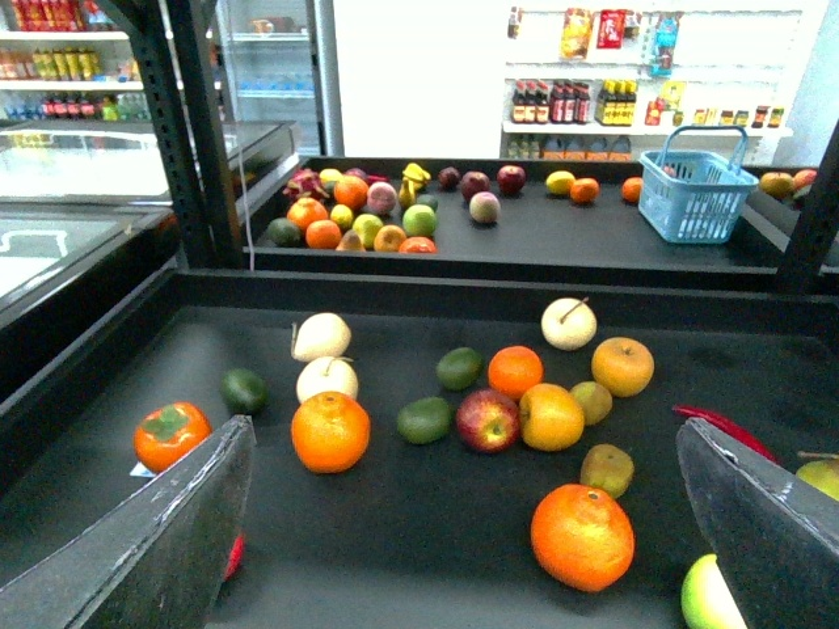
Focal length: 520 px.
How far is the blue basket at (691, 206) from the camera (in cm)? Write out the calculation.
Actual span ≈ 25.4 cm
Opposite edges: (644, 184), (757, 184)
Apparent span = 757 - 644 = 113 px
Distance = focal length × actual span / apparent span = 520 × 25.4 / 113 = 116.9 cm
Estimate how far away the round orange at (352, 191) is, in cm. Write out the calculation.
Actual span ≈ 9.4 cm
Opposite edges: (335, 183), (366, 198)
Apparent span = √((366 - 335)² + (198 - 183)²) = 34 px
Distance = focal length × actual span / apparent span = 520 × 9.4 / 34 = 143.8 cm
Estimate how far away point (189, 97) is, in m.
0.853
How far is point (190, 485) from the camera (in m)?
0.078
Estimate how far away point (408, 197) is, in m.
1.463
